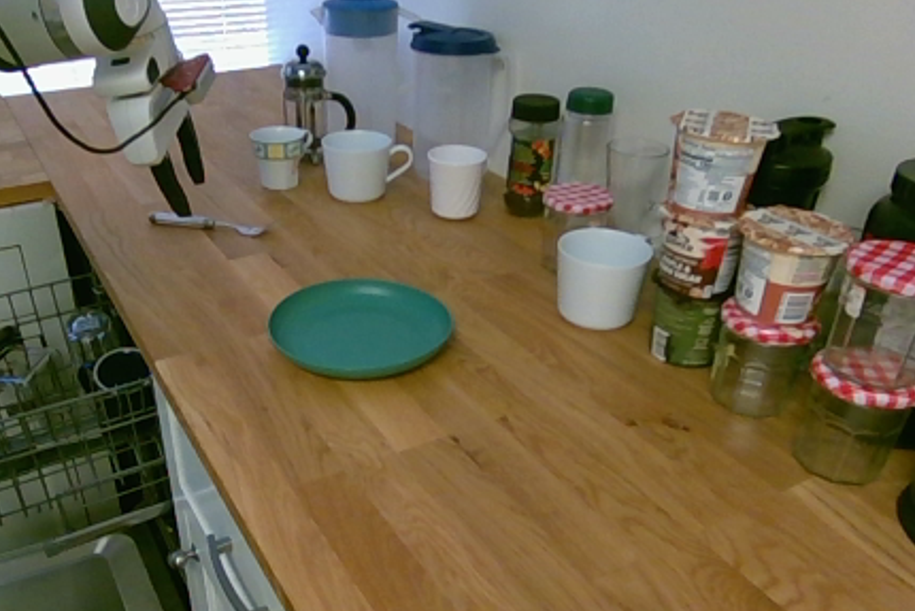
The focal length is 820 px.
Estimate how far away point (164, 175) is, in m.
0.991
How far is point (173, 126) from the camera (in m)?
0.984
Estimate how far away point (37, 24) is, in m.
0.804
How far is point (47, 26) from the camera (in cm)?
80.4
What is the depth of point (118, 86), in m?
0.889
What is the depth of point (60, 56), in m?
0.837
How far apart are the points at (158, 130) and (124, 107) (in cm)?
5.0
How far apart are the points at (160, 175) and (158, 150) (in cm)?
6.0
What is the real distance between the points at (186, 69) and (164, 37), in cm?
11.8
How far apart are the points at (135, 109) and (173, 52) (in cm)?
9.4
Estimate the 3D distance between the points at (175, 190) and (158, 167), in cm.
3.8
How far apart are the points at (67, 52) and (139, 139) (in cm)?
11.8
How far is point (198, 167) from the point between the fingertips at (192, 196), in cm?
4.6
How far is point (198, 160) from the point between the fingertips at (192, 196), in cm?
5.1
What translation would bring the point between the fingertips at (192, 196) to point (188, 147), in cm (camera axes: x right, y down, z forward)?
-0.5, -6.4, -0.2
